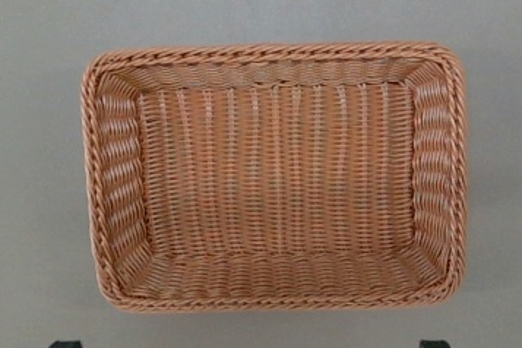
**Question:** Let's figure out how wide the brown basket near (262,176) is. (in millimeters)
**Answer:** 238 mm

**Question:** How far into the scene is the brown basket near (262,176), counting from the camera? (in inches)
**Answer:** 22.5 in

